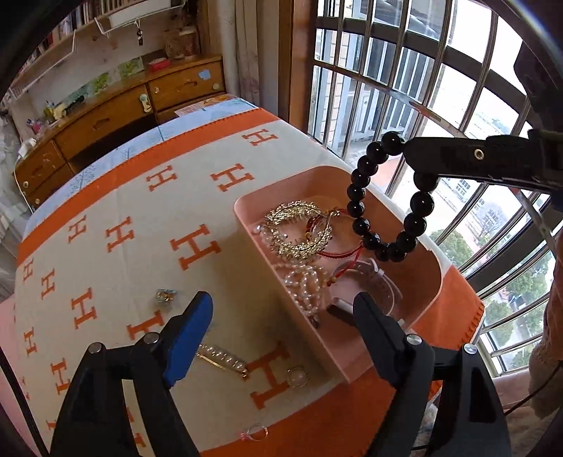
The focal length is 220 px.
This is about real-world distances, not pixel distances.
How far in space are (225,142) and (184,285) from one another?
0.811 feet

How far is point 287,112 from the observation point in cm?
78.9

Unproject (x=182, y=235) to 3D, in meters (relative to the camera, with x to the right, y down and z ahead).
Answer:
(-0.111, -0.003, 0.228)

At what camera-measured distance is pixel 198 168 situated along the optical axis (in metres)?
0.29

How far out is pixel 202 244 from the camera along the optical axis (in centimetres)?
22.2

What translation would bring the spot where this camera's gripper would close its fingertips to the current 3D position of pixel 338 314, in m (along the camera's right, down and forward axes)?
(0.048, 0.027, 0.035)

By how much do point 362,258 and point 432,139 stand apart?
14.8 centimetres

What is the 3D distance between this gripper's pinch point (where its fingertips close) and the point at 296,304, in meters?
0.02

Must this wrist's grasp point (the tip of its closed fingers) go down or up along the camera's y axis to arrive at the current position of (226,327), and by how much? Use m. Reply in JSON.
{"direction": "down", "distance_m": 0.044}

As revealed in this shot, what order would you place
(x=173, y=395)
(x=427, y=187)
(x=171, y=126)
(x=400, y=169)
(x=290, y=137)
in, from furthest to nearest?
(x=400, y=169)
(x=171, y=126)
(x=290, y=137)
(x=173, y=395)
(x=427, y=187)

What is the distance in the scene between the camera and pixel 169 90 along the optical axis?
66.7 centimetres

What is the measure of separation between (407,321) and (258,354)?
0.417ft

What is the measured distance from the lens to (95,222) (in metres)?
0.24

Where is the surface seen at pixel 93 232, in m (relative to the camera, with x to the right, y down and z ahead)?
(-0.273, -0.009, 0.230)

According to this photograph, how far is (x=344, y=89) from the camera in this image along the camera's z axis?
2.082 ft

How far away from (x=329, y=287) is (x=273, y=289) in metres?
0.05

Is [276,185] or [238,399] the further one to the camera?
[276,185]

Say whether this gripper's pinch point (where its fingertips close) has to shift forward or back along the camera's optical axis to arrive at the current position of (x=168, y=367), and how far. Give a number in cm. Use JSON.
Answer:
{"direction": "back", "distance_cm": 7.0}

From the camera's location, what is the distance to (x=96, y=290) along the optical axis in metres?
0.18

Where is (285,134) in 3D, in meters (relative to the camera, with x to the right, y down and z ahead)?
(0.009, -0.178, 0.342)

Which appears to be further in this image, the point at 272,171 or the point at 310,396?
the point at 272,171

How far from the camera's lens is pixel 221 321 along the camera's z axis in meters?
0.18

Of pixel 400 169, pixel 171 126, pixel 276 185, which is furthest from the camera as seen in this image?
pixel 400 169

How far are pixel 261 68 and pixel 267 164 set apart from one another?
0.79m

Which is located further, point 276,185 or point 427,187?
point 276,185

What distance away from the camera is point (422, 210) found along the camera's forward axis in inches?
3.72

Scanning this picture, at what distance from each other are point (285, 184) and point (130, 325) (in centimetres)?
21.9
